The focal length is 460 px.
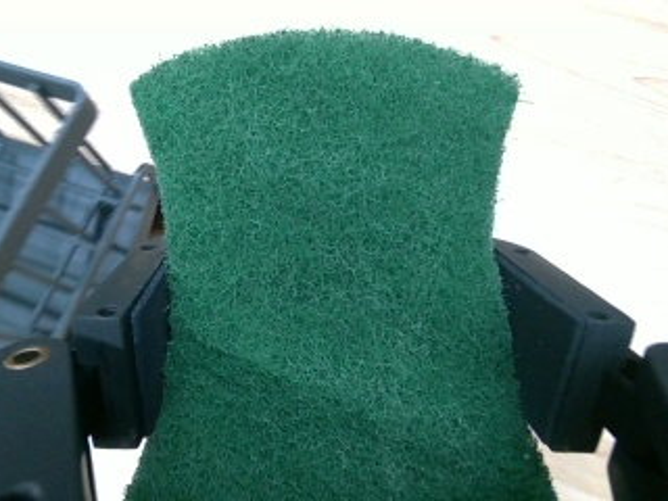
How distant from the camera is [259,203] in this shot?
2.74 inches

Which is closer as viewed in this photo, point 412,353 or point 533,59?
point 412,353

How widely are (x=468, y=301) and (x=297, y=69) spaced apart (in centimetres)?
4.5

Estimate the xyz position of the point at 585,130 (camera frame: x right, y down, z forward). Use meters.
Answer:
(0.123, -0.059, 0.235)

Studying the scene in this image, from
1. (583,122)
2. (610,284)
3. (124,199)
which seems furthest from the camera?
(583,122)

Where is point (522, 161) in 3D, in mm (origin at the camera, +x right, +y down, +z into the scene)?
(91, -43, 230)

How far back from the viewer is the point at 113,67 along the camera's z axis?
0.811ft

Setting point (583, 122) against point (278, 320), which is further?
point (583, 122)

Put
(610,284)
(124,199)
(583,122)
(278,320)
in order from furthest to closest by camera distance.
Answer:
1. (583,122)
2. (610,284)
3. (124,199)
4. (278,320)

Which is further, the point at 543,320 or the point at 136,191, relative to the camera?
the point at 136,191

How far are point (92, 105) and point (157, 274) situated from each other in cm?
8.0

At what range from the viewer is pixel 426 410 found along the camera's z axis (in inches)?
2.70

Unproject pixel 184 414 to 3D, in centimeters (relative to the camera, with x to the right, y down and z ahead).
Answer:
(-2.3, 2.5, 6.7)

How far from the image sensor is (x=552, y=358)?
7.2 cm

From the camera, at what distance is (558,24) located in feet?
0.833

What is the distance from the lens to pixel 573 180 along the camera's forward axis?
8.95 inches

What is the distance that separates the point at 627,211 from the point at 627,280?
0.033m

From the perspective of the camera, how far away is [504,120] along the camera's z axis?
0.077m

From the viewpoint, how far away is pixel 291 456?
66 millimetres

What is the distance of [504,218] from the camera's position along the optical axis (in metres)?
0.222

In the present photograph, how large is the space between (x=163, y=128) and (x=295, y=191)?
0.079 feet

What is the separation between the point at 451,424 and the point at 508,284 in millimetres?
27
